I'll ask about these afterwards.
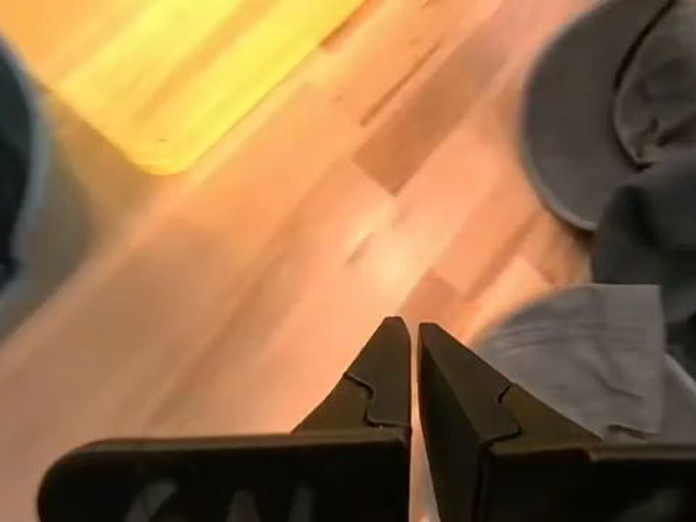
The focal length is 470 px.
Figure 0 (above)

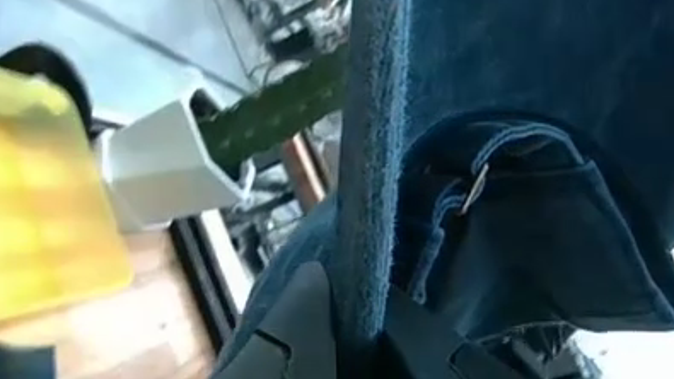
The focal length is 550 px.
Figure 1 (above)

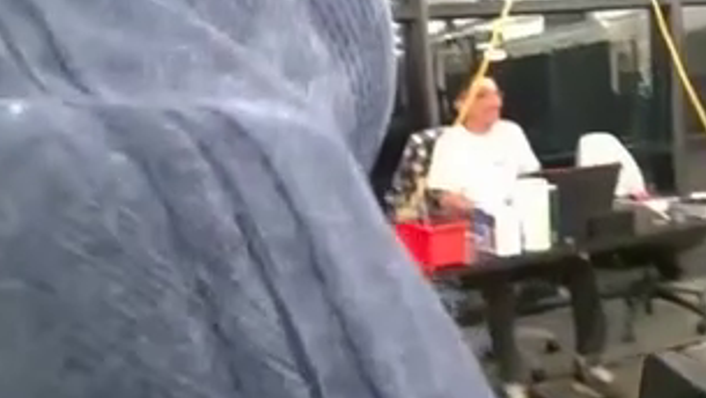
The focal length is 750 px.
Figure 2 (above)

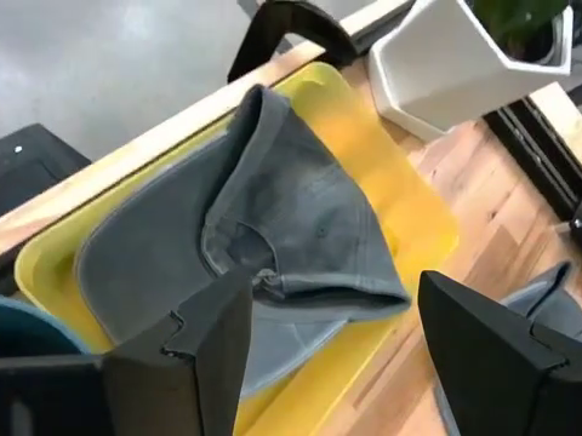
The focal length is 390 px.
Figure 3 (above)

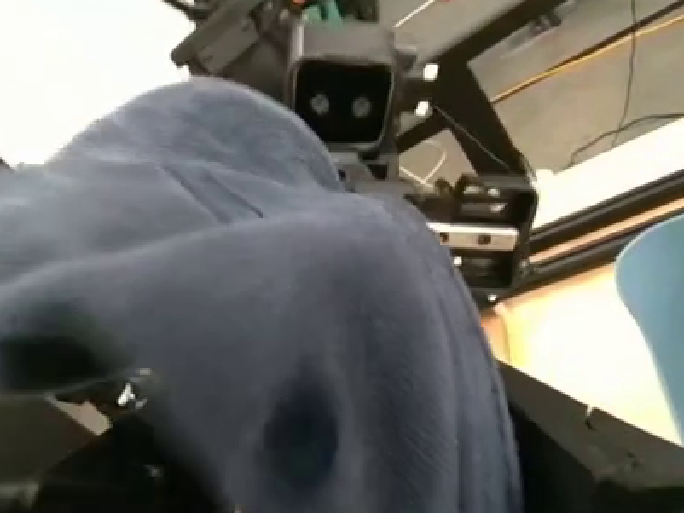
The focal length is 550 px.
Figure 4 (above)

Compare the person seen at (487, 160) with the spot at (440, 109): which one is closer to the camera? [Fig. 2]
person seen at (487, 160)

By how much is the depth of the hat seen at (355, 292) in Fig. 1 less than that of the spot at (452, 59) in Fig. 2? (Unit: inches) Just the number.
161.2

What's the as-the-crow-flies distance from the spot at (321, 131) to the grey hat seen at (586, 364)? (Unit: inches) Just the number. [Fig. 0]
9.2

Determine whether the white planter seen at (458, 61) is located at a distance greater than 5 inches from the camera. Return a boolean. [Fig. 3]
true

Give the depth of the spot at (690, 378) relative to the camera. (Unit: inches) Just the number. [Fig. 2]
3.6

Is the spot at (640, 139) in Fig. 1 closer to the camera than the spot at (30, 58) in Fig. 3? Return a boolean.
true

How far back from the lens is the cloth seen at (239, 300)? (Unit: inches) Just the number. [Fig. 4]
2.5

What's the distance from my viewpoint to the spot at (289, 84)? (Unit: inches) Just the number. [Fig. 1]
23.3

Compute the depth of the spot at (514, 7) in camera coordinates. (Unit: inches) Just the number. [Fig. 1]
6.4

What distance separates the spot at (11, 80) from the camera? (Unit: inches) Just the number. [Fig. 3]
40.8

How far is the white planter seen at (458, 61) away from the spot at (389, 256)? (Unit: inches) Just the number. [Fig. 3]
6.7

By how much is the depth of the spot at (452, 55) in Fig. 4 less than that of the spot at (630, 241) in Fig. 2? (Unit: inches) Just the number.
73.8

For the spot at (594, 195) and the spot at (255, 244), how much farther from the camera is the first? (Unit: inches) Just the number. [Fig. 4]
23.8

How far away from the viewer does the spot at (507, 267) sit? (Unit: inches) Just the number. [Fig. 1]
6.5

